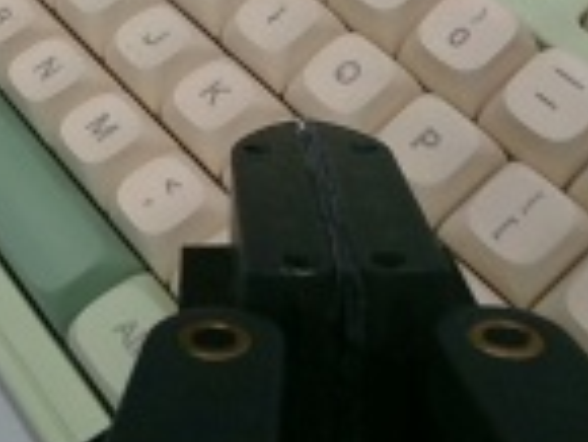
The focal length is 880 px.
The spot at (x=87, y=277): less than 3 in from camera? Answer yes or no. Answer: no
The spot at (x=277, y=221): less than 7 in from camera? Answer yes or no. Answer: yes
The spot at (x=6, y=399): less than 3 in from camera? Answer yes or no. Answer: no
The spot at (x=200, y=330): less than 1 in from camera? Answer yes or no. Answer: no
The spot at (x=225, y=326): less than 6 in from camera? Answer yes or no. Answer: yes
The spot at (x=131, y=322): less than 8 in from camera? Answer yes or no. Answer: yes
